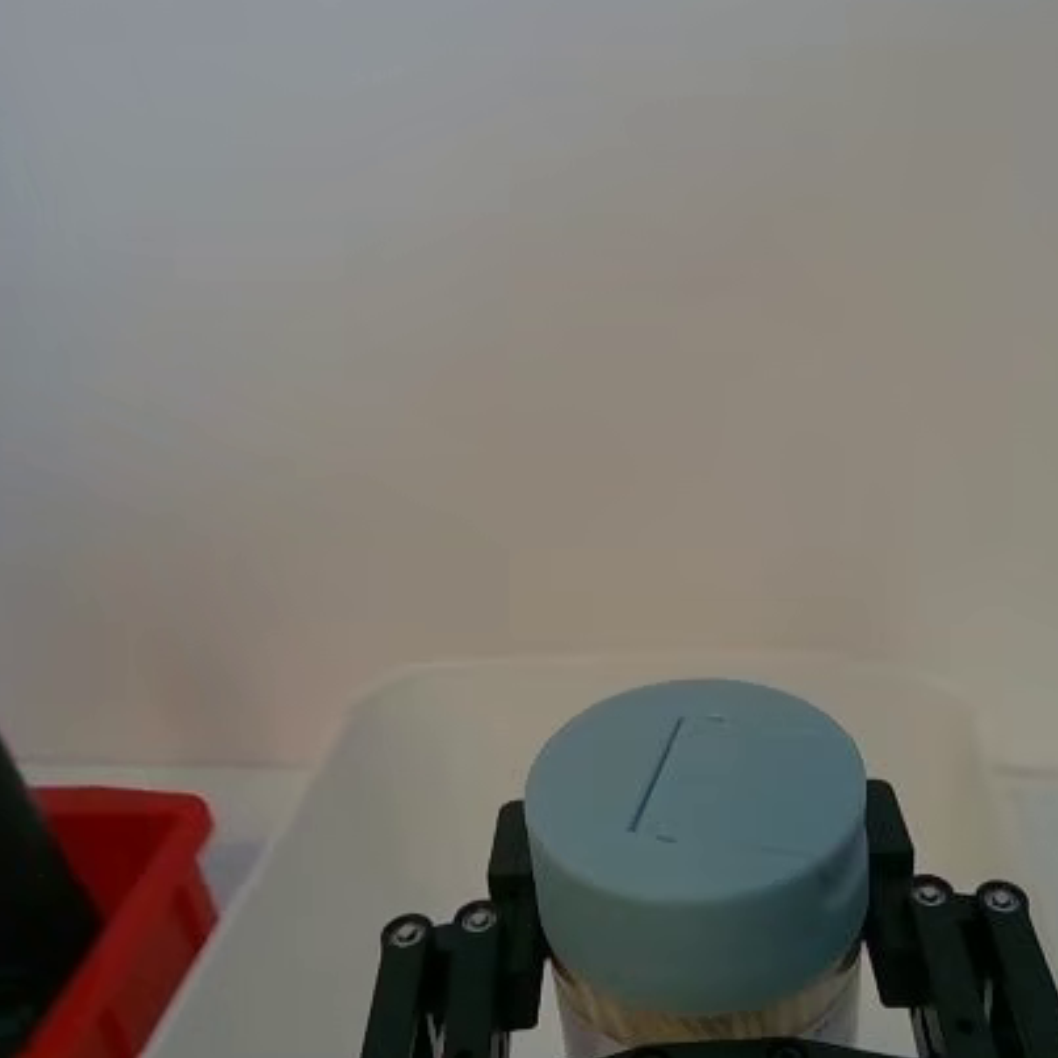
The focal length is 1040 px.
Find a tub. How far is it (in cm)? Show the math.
Pixel: (697, 802)
Opposite edges: (533, 877), (868, 855)
Size in pixels = sqrt((868 - 533)**2 + (877 - 855)**2) = 336 px
Actual size ~ 4.2 cm
Distance = focal length * actual size / size in pixels = 1040 * 4.2 / 336 = 13.0 cm
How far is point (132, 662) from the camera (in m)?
0.46
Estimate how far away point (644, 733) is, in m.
0.14
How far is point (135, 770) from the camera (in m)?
0.49
